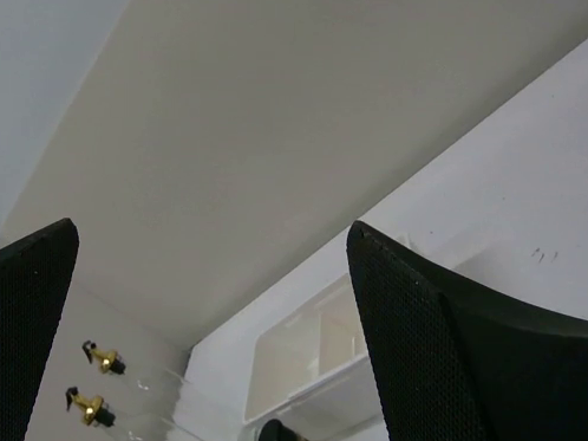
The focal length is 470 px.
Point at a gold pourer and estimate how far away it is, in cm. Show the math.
Pixel: (109, 360)
Opposite edges: (84, 352), (126, 368)
Span in the image = sqrt((126 - 84)^2 + (368 - 352)^2) = 45 px
Physical span ≈ 6.4 cm
Distance = focal length * physical span / span in the image = 470 * 6.4 / 45 = 66.8 cm
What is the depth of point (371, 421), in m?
0.531
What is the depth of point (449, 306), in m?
0.080
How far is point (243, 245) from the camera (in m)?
0.964
